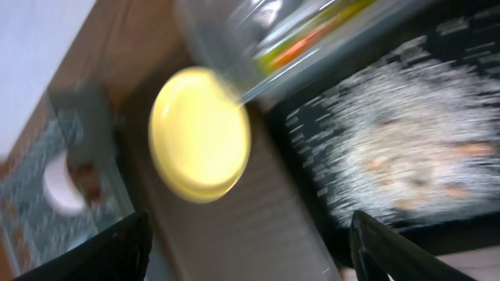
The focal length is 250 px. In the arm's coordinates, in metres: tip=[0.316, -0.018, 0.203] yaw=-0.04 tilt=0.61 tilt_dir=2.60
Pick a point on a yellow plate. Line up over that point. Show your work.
Yellow plate: pixel (198, 120)
Spot straight below the gripper: (350, 148)
Offset right in the image ~ -0.213 m
Offset up in the image ~ 0.020 m
Image right, in the arm's axes = (cos(yaw), sin(yaw)) = (cos(-0.04), sin(-0.04)) = (0.999, -0.040)
Image up, in the arm's axes = (-sin(yaw), cos(yaw)) = (0.040, 0.999)
Move = offset right * image right + offset up * image up = -0.213 * (0.999, -0.040) + 0.020 * (0.040, 0.999) = (-0.212, 0.029) m
New position = tip + move = (0.316, -0.018) + (-0.212, 0.029) = (0.104, 0.011) m
Distance to move = sqrt((-0.212)**2 + 0.029**2) = 0.214 m
Lined up before the move (within 0.02 m)? 0.214 >= 0.02, so no
